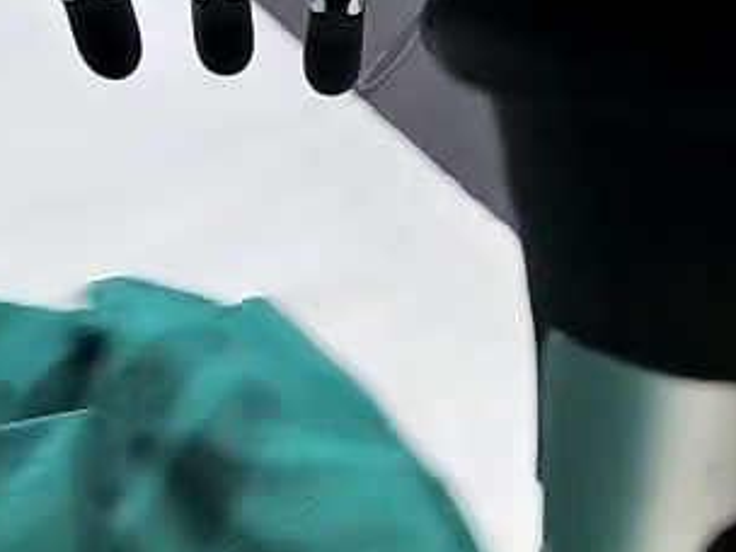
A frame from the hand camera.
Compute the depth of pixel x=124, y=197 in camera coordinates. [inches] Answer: I'd estimate 11.6 in.
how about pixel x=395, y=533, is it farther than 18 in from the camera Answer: No
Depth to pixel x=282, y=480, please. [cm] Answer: Somewhere near 18.8 cm.
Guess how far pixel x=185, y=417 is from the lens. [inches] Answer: Depth: 7.2 in.
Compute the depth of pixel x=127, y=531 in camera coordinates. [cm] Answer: 15.7 cm from the camera.
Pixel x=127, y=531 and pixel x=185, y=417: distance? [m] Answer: roughly 0.032 m
